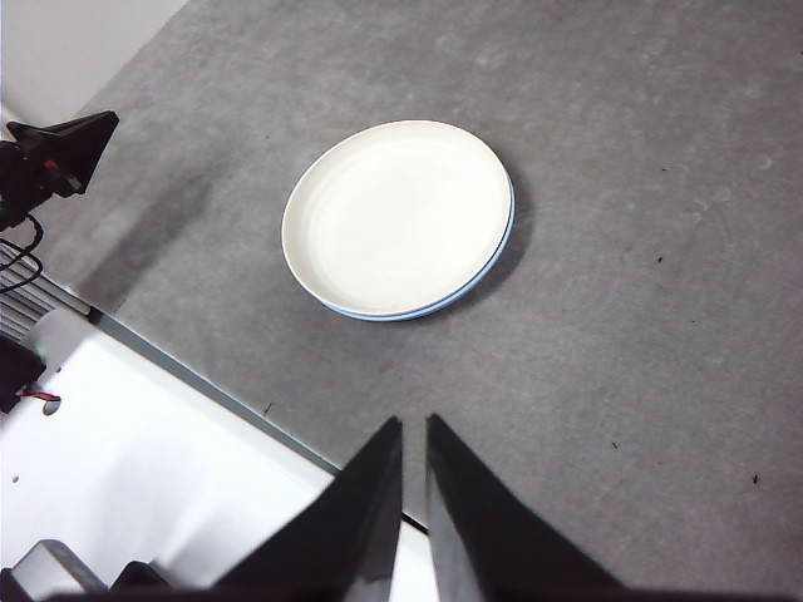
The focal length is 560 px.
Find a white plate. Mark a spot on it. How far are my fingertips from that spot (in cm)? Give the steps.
Where the fingertips would meet: at (416, 434), depth ≈ 12.3 cm
White plate: at (397, 222), depth ≈ 50.8 cm
Ahead = object depth - fingertip depth = 50.8 - 12.3 = 38.5 cm
Right of the fingertips ≈ -1.4 cm
Down from the fingertips ≈ -9.9 cm
Straight-line distance = √(ahead² + right² + down²) = √(38.5² + (-1.4)² + (-9.9)²) = 39.8 cm
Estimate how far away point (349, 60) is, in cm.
66.0
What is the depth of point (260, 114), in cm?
65.7
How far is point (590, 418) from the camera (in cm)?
38.7
